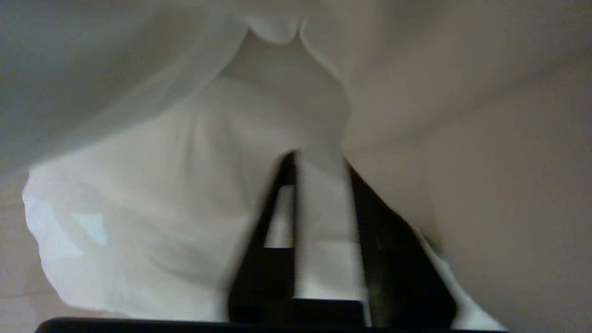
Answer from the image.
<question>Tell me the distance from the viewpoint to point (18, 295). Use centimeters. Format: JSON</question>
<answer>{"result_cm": 57.8}</answer>
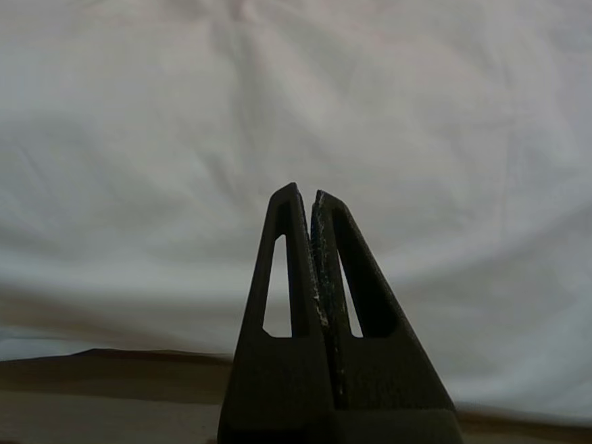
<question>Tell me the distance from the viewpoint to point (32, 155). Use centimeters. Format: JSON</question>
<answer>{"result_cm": 29.2}</answer>
